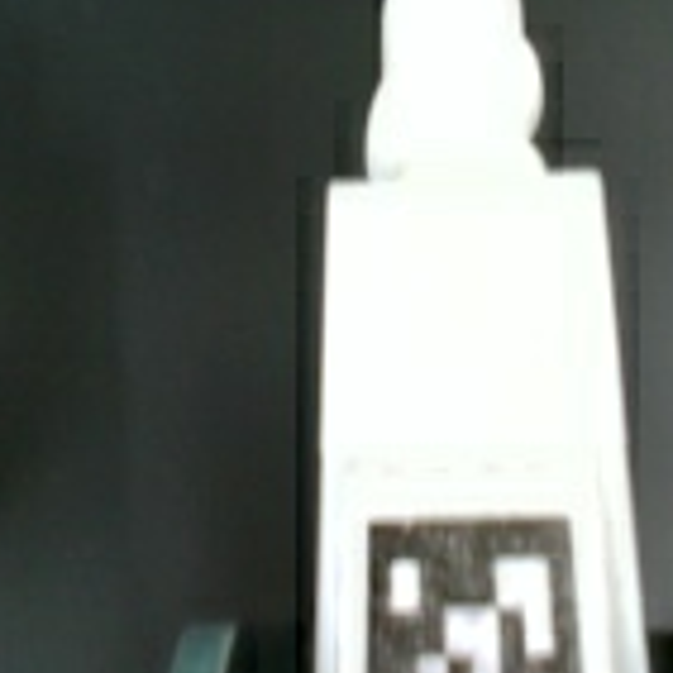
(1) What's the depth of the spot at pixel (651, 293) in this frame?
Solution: 0.166 metres.
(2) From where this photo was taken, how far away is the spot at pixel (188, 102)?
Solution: 0.189 metres.
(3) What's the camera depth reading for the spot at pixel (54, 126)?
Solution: 0.190 metres.
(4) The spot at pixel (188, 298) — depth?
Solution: 0.176 metres.
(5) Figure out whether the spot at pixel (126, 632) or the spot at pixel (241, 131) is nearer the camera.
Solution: The spot at pixel (126, 632).
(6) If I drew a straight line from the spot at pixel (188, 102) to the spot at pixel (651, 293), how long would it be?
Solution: 0.114 metres.
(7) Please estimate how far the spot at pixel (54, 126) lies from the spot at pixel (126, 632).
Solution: 0.074 metres.
